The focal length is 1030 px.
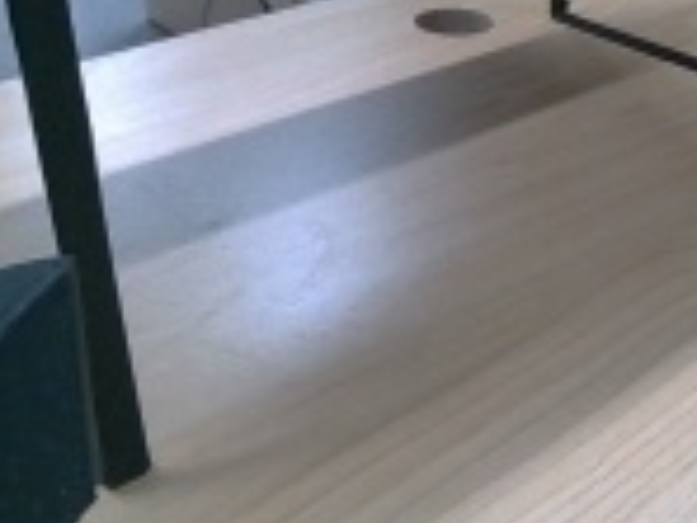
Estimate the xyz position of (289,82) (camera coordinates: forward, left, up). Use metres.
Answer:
(0.638, 0.035, 0.111)

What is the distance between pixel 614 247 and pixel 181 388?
20.9 cm

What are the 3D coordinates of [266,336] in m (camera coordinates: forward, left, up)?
(0.403, 0.031, -0.029)

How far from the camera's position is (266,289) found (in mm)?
435

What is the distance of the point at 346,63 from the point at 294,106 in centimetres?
7.6

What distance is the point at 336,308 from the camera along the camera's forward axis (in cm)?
42.1

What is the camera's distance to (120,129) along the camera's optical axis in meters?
0.573

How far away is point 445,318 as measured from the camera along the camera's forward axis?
416 millimetres

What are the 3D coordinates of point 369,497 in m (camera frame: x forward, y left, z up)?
(0.328, -0.008, -0.075)

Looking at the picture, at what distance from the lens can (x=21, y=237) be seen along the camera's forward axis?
46.9 cm

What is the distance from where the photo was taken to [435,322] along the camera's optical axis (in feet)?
1.351

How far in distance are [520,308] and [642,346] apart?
5.3 cm

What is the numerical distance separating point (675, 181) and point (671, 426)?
208 mm

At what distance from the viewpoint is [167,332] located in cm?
40.8

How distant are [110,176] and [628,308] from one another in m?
0.264

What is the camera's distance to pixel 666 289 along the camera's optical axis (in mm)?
435

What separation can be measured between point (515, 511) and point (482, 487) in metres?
0.014

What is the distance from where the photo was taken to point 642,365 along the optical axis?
388 mm
